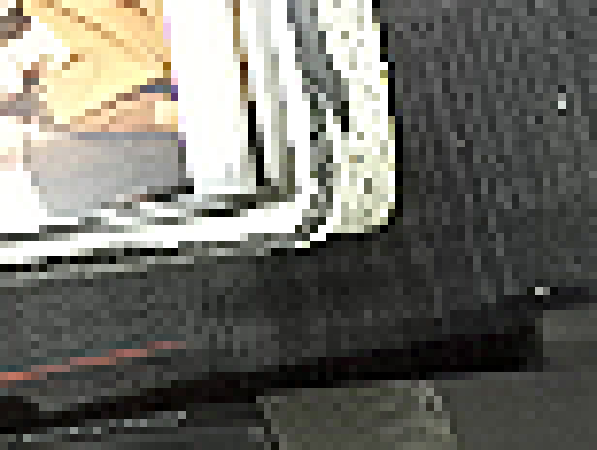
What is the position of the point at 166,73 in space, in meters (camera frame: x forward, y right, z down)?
(0.436, -0.084, -0.097)

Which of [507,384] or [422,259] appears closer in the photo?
[507,384]

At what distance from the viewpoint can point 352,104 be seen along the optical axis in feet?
1.342

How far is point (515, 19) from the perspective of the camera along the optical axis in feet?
1.533

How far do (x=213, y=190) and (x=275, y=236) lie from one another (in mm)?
92

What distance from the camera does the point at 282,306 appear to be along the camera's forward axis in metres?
0.535

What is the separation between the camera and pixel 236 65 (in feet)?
1.449

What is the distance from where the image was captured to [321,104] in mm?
345

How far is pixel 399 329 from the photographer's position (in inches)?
19.89

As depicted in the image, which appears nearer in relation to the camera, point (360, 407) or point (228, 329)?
point (360, 407)

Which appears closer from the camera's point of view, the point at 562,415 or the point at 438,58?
the point at 562,415

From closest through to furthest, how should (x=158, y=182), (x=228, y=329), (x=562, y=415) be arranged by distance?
(x=562, y=415) → (x=158, y=182) → (x=228, y=329)

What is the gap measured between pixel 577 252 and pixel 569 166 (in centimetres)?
5.9

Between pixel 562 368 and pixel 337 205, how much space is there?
14.3 centimetres

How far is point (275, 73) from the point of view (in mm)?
455

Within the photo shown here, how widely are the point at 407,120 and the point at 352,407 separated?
0.235m

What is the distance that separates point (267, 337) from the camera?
54.1cm

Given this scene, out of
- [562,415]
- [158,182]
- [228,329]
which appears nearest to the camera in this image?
[562,415]

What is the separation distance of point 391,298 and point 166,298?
0.191 m

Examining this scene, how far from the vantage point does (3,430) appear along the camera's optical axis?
0.631 meters

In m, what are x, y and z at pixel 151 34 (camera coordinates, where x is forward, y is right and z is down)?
(0.439, -0.095, -0.123)

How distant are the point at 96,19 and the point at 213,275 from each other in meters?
0.214

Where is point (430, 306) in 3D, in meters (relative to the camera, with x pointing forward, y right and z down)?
(0.497, 0.097, 0.060)
